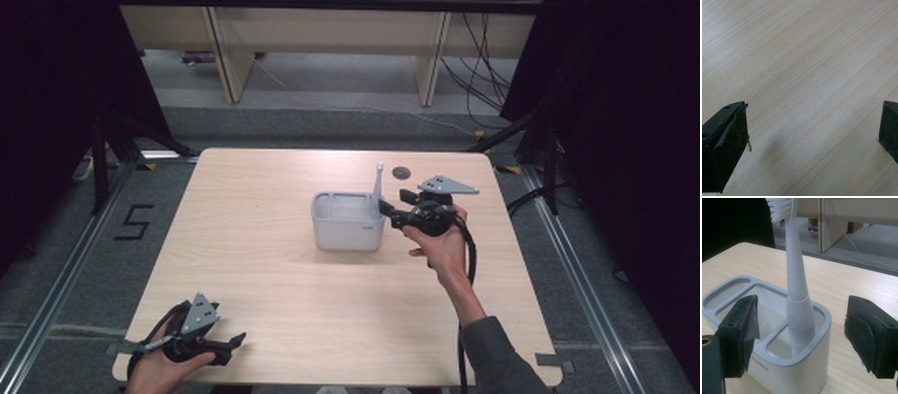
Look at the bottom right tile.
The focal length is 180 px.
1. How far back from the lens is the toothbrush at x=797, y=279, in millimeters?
122 mm
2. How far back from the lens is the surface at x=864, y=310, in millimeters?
86 mm
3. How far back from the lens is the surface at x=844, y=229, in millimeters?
1892 mm
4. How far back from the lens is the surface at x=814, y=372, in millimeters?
169 mm
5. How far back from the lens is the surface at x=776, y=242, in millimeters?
2016 mm
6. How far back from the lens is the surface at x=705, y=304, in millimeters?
200 mm
